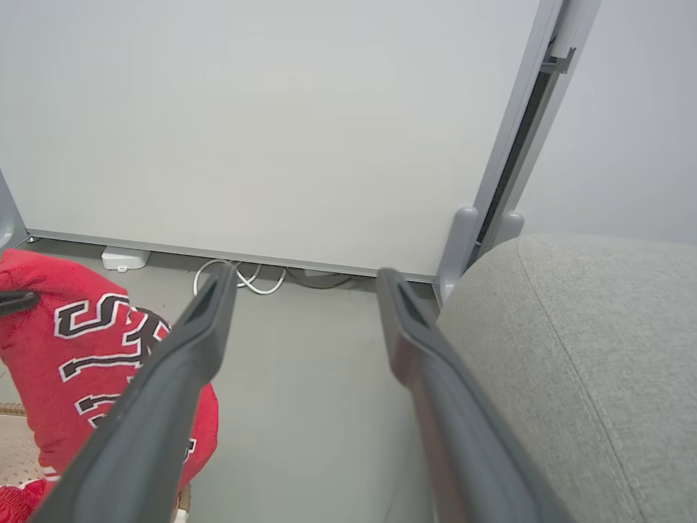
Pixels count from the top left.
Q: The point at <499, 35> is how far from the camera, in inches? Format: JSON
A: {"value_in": 20.0}
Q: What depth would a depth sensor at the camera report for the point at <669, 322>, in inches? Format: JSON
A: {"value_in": 10.4}
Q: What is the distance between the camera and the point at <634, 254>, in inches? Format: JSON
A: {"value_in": 13.9}
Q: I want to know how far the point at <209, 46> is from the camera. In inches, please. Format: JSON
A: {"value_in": 20.3}
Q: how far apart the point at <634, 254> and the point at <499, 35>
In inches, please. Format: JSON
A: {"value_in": 13.8}
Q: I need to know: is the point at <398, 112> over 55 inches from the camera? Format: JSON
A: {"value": false}
